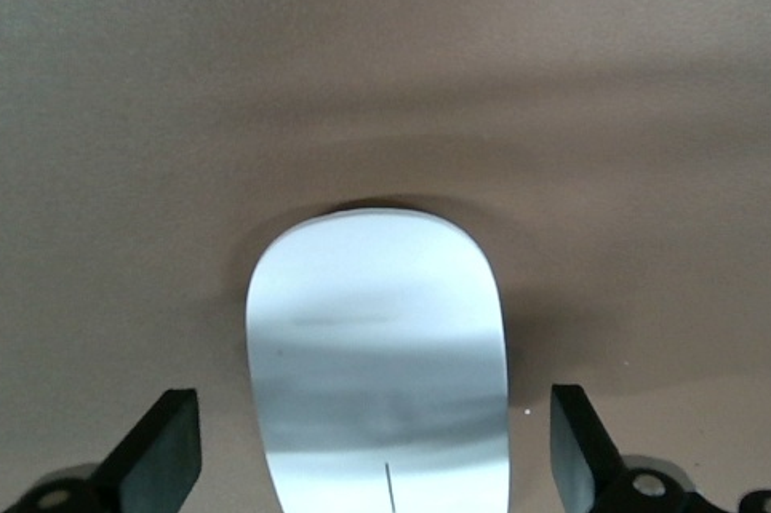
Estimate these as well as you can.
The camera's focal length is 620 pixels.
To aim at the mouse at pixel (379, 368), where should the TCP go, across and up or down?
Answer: Right 0.1 in and up 0.7 in.
